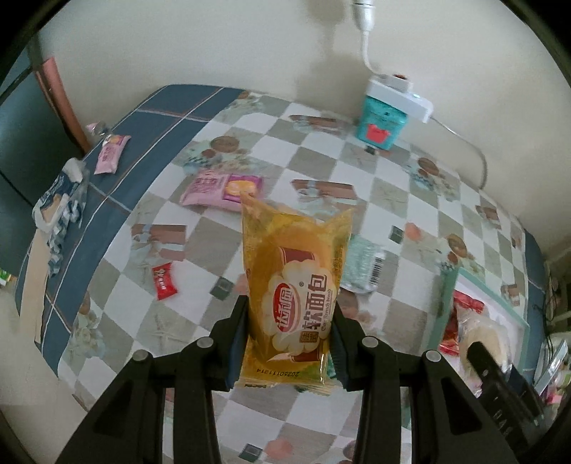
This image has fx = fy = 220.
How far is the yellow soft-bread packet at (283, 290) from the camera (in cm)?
9.6
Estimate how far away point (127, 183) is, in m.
0.28
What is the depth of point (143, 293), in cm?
22.3
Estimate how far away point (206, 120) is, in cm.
35.3
